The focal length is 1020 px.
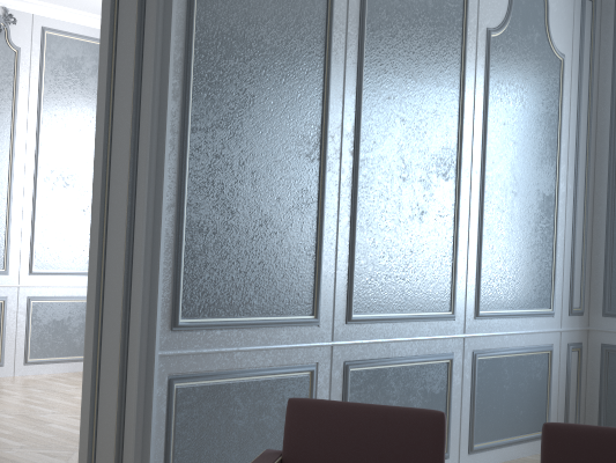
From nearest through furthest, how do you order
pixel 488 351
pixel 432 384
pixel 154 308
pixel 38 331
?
pixel 154 308
pixel 432 384
pixel 488 351
pixel 38 331

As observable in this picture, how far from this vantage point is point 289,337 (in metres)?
4.09

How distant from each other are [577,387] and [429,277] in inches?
65.5

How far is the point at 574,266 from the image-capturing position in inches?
234

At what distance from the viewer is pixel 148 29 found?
3547 millimetres

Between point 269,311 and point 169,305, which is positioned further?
point 269,311

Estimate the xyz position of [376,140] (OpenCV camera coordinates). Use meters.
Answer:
(0.29, -0.40, 4.50)

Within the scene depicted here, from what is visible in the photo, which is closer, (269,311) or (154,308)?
(154,308)

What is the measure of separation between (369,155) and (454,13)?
96cm

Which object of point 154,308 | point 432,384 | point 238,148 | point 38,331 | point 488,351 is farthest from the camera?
point 38,331

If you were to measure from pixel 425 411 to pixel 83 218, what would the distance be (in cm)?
533

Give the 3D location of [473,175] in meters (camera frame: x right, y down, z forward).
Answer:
(0.80, -0.28, 5.12)

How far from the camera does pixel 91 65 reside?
7798 millimetres

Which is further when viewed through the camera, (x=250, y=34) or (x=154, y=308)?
(x=250, y=34)

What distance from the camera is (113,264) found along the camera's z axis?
3618mm

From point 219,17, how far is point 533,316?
107 inches

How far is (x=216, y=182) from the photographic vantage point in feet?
12.3

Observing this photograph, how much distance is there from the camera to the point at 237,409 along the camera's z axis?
3872 millimetres

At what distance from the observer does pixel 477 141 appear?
514 centimetres

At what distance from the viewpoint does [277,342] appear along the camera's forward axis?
159 inches

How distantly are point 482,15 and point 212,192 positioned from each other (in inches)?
81.4

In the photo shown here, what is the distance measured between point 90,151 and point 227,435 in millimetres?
4432

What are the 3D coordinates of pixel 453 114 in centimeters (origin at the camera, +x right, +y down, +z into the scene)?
(69, -56, 497)
